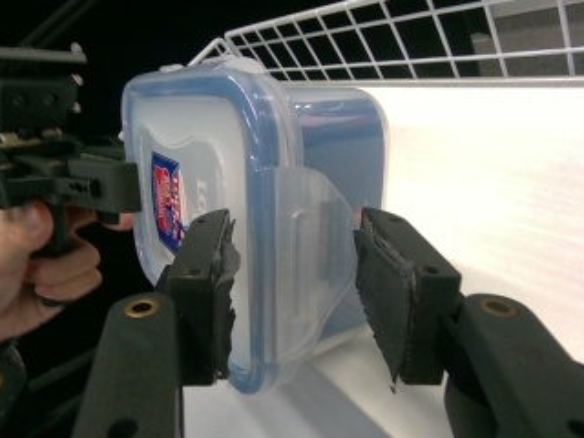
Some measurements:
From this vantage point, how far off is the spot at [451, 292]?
2.8 inches

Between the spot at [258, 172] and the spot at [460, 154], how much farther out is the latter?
13.0 inches

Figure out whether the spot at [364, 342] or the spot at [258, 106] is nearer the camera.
the spot at [258, 106]

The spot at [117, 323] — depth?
2.5 inches

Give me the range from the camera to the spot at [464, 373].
2.7 inches

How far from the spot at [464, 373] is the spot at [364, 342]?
12.1 inches

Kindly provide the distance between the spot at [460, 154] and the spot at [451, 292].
15.7 inches

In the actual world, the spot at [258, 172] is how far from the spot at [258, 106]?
0.6 inches

